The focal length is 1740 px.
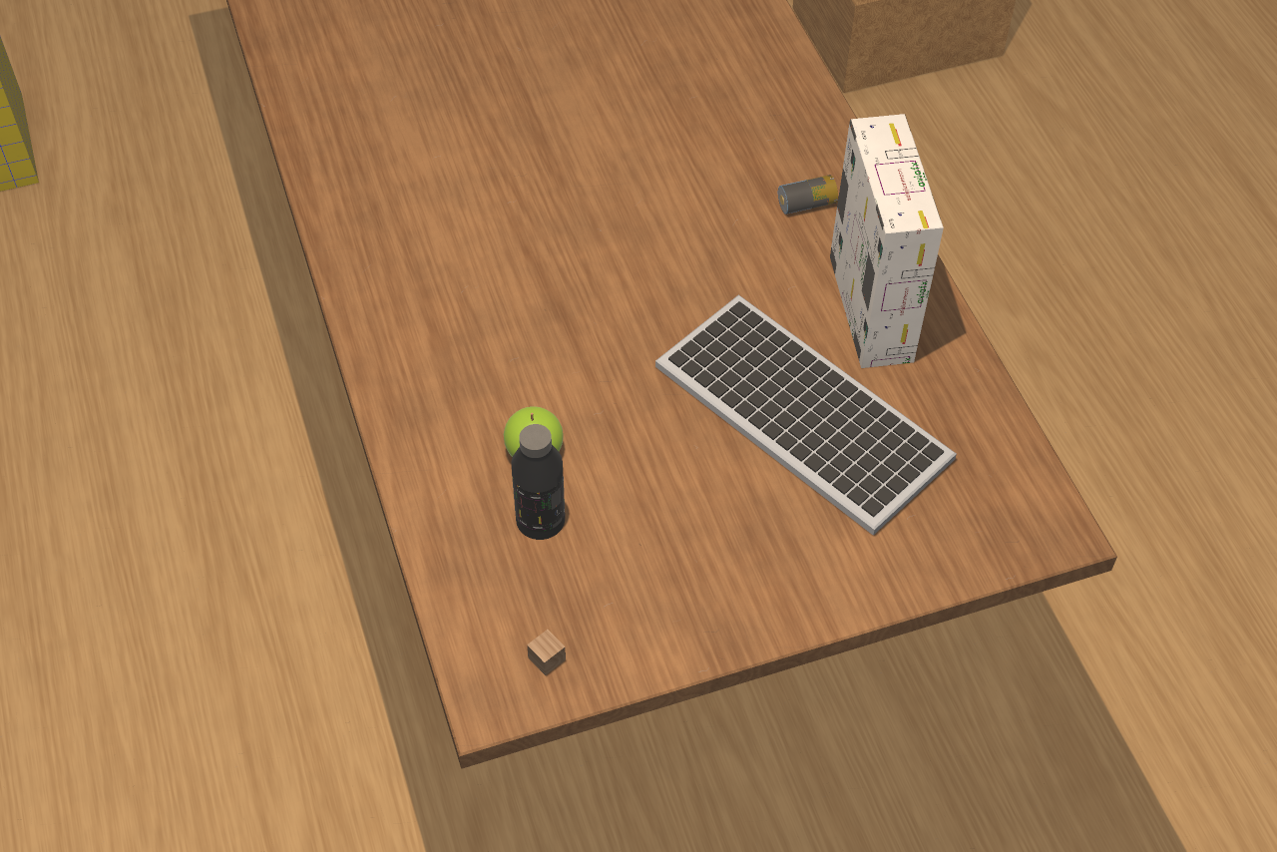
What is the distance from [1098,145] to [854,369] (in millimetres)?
1565

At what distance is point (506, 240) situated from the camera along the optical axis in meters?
1.950

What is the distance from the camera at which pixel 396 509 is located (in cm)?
173.4

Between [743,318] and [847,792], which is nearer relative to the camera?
[743,318]

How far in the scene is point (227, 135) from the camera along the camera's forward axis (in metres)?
3.200

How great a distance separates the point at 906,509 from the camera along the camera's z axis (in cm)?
174.0

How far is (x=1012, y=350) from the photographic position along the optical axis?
291.5 centimetres

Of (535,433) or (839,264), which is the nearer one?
(535,433)

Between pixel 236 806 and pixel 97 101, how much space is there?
1.481 m

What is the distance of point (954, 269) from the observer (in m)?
3.021

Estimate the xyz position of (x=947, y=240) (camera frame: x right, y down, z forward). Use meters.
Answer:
(0.544, -0.326, 3.061)

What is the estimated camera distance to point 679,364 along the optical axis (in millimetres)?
1825

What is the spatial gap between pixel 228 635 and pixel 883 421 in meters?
1.212

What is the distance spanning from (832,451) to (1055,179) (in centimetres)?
157.4

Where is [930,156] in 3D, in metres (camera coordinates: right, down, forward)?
(0.535, -0.495, 3.185)

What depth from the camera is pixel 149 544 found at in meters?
2.671

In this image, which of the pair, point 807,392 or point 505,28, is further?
point 505,28
